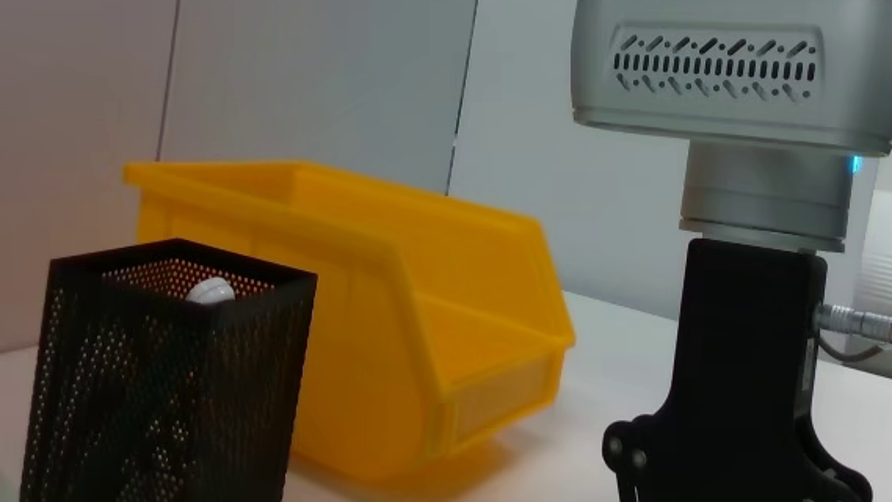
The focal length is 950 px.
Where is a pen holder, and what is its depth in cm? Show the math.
Location: (165, 394)
Edge pixels: (37, 363), (297, 396)
Apparent span = √((297 − 37)² + (396 − 363)²) = 262 px
Physical span ≈ 9.6 cm
Depth = focal length × physical span ÷ apparent span = 950 × 9.6 ÷ 262 = 34.8 cm
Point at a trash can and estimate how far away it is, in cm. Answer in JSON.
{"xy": [394, 300], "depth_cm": 42.8}
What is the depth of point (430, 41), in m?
0.913
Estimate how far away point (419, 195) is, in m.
0.584
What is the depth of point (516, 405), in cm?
49.1
